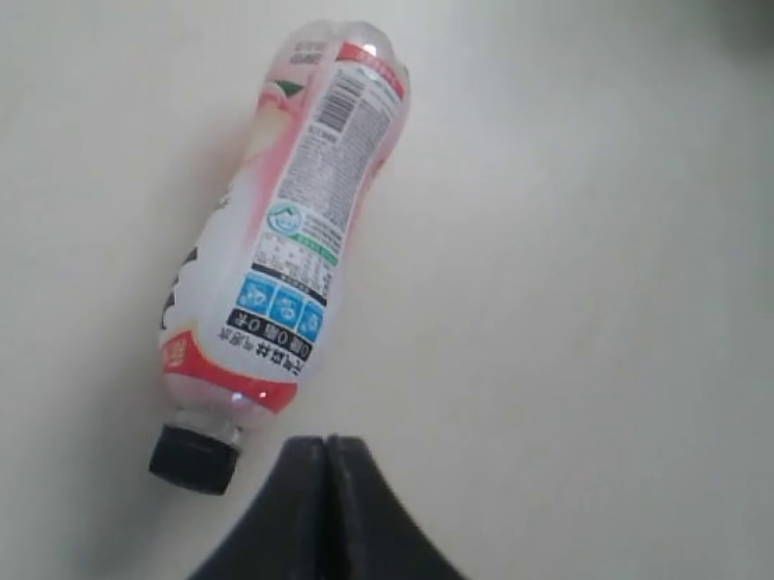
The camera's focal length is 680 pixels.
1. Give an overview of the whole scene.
A pink and white drink bottle with a black cap lies on its side on a plain, pale surface. Its label has a barcode, blue squares and Chinese text. Dark gripper fingers poke in from the bottom edge of the view.
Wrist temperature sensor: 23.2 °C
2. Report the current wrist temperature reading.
23.2 °C
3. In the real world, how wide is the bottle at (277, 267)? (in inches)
2.2 inches
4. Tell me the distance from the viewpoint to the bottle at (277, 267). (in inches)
9.9 inches
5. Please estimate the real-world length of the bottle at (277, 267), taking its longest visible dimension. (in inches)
7.9 inches
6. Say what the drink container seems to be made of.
It seems to be made of plastic.
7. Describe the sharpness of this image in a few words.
Slightly soft and a bit blurry
